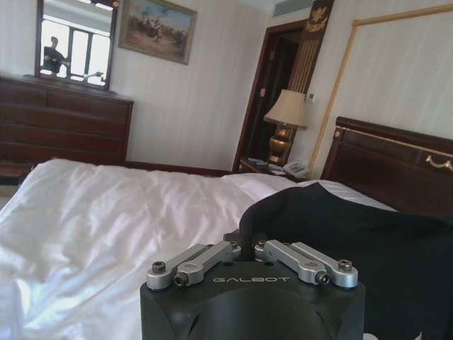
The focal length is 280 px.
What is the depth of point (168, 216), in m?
1.141
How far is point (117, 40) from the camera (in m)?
2.960
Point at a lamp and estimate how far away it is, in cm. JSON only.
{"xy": [287, 113], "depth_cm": 254.4}
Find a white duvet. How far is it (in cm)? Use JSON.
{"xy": [85, 228], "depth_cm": 92.5}
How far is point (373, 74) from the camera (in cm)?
212.6
